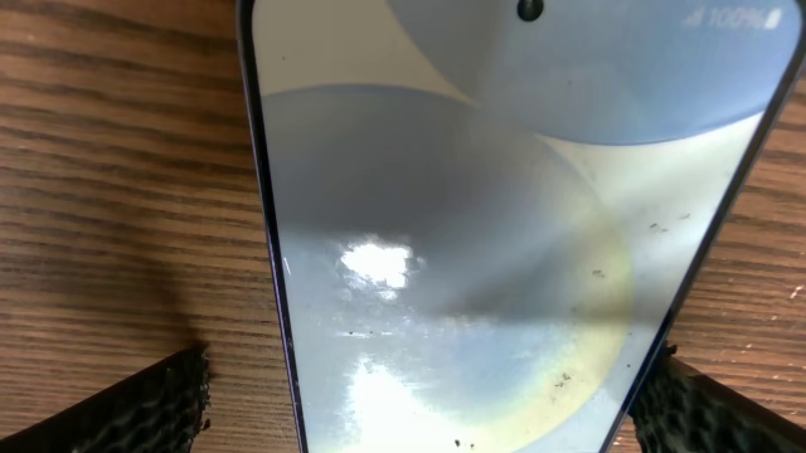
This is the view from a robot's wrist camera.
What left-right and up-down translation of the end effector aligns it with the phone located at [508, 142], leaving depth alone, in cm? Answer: right 1.8, up 5.6
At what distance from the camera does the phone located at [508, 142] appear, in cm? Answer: 6.6
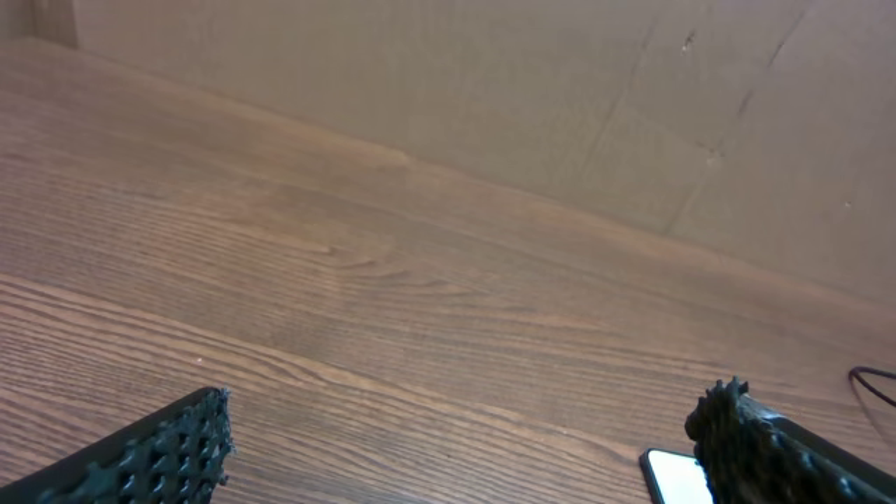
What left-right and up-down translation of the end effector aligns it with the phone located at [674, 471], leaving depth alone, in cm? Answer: right 14.5, down 18.1
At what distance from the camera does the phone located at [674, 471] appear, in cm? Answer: 28.9
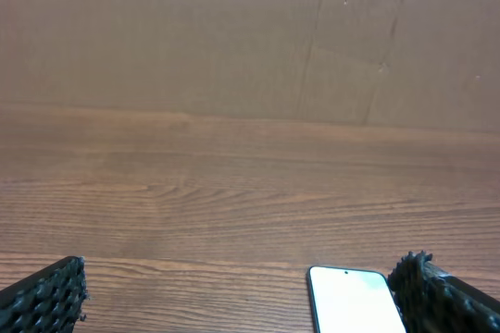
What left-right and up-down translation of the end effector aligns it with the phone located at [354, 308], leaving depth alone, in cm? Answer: right 10.9, down 15.5
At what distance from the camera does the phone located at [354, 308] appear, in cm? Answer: 26.2
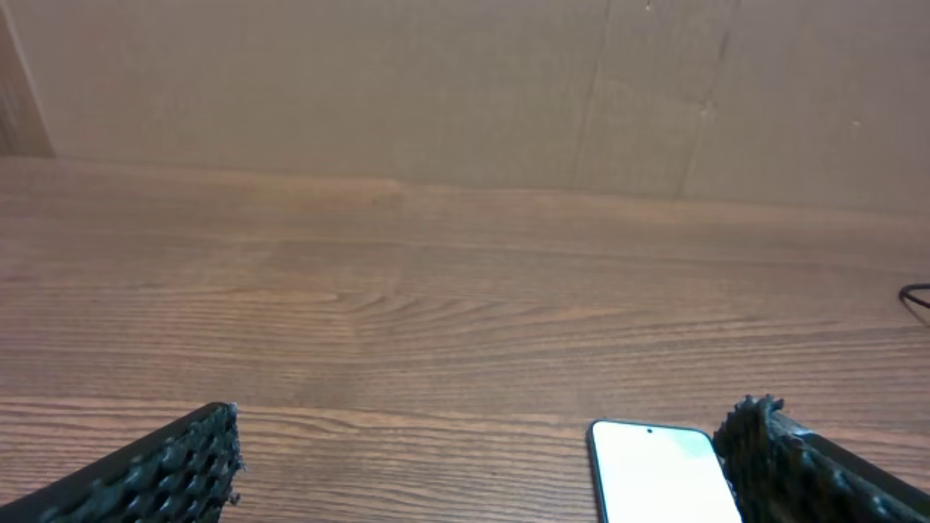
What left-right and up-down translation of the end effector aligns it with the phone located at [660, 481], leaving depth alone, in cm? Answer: right 11.0, down 15.5
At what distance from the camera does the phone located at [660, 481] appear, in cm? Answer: 26.4
